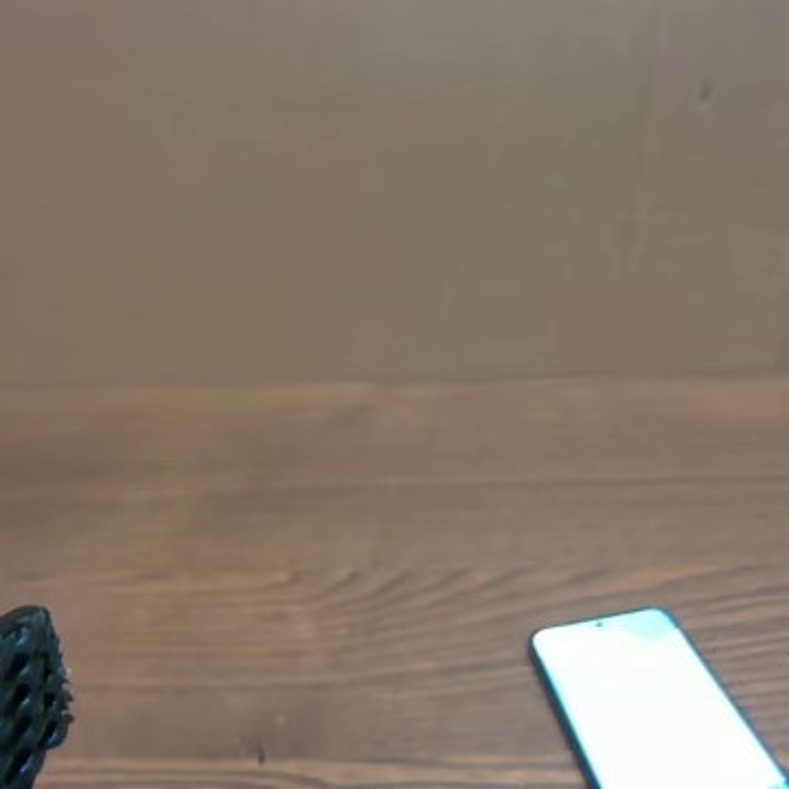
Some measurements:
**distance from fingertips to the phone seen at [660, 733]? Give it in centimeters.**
roughly 26.1 cm

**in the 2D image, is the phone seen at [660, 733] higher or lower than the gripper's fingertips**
lower

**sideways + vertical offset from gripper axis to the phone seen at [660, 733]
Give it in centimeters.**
10.9 cm right / 19.2 cm down

